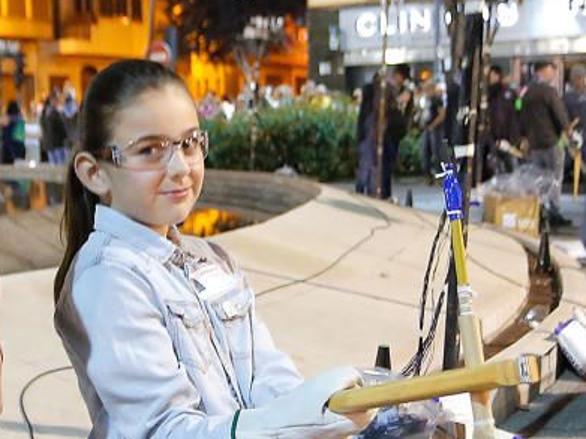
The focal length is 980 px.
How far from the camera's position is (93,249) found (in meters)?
1.86

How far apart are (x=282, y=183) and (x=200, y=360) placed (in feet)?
32.2

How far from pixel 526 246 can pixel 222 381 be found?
320 inches

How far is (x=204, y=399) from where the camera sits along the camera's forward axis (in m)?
1.84

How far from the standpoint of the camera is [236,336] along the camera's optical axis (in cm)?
200

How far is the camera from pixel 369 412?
152 centimetres

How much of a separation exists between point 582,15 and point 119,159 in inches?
1128

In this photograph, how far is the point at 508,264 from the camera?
8548 millimetres

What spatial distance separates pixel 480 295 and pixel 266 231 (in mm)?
1952

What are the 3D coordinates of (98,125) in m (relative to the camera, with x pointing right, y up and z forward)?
(-0.39, 0.19, 1.93)

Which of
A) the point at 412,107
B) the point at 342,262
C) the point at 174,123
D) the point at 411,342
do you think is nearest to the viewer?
the point at 174,123

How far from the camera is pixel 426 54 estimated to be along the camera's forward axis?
101 feet

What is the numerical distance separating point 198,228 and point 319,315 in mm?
3574

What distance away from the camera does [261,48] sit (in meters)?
43.2

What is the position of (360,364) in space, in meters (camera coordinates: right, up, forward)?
(0.36, -0.80, 5.48)

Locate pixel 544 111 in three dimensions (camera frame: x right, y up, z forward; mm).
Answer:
(3092, 1344, 12690)

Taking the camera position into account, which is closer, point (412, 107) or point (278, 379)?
point (278, 379)

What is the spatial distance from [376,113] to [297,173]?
16.0 ft

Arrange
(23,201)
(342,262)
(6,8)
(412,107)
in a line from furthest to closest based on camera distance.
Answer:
(6,8) > (412,107) > (23,201) > (342,262)

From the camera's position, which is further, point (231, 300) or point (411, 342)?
point (411, 342)

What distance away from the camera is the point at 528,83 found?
43.2ft

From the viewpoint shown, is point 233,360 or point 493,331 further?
point 493,331

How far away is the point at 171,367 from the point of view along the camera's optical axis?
175 cm
